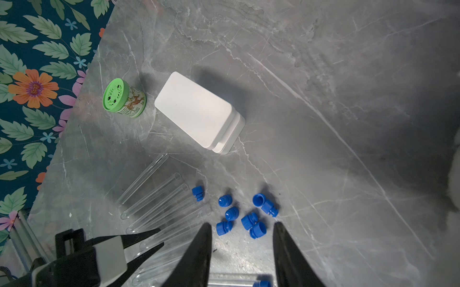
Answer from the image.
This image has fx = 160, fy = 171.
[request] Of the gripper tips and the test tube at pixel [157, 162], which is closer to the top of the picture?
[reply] the test tube at pixel [157, 162]
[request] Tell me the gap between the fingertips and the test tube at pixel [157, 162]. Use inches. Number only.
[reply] 10.7
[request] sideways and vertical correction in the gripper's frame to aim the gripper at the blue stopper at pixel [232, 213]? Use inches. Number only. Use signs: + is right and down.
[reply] [-0.3, 3.7]
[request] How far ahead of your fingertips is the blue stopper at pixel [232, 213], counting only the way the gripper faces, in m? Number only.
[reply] 0.093
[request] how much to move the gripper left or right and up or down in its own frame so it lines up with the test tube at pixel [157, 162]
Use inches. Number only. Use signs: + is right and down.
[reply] [-6.3, 3.6]
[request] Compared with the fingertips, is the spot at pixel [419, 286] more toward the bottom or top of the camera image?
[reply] bottom
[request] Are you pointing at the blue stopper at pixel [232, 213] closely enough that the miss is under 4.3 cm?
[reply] nope
